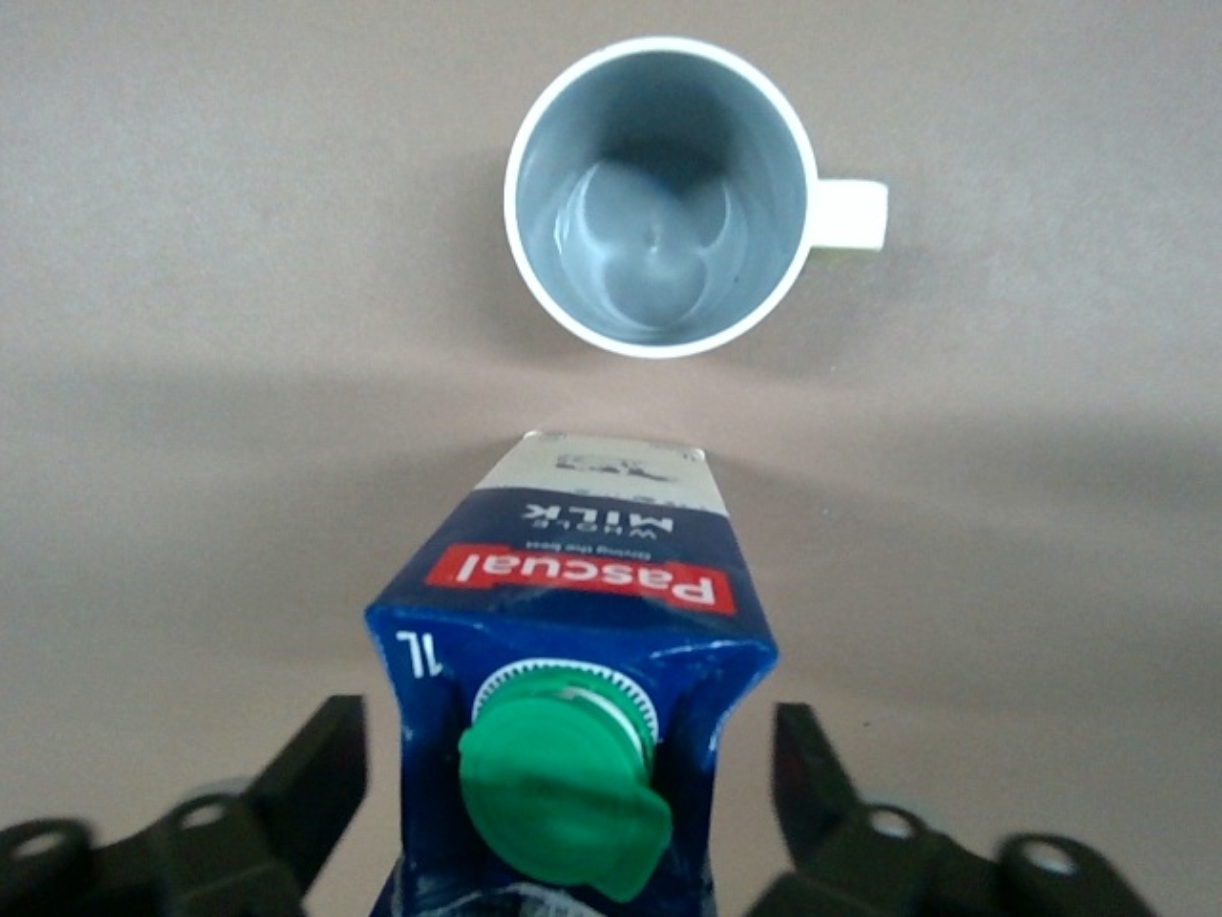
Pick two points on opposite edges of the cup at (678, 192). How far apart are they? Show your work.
Actual span ≈ 8.1 cm
Opposite edges: (593, 55), (760, 322)
Apparent span = √((760 − 593)² + (322 − 55)²) = 315 px
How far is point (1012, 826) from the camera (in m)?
0.333
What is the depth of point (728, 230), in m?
0.283
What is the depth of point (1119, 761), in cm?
32.4
